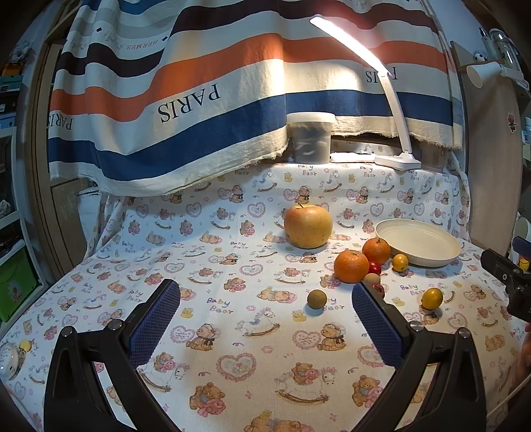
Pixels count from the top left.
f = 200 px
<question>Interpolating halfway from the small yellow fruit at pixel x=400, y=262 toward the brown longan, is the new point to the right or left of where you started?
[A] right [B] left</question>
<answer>B</answer>
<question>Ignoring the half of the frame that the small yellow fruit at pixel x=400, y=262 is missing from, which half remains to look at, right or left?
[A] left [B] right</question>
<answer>B</answer>
